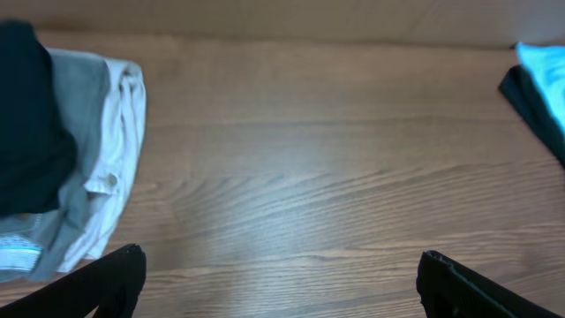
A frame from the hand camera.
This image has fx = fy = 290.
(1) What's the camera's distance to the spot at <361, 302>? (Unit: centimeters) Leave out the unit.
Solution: 42.2
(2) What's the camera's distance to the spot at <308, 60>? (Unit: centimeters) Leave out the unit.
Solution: 52.2
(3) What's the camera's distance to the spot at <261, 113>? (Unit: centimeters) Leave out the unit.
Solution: 47.5
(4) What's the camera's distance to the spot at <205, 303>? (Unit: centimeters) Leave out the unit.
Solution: 38.2
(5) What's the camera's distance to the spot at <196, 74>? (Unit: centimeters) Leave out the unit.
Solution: 47.2
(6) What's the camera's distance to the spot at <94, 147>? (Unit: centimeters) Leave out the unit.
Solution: 34.4
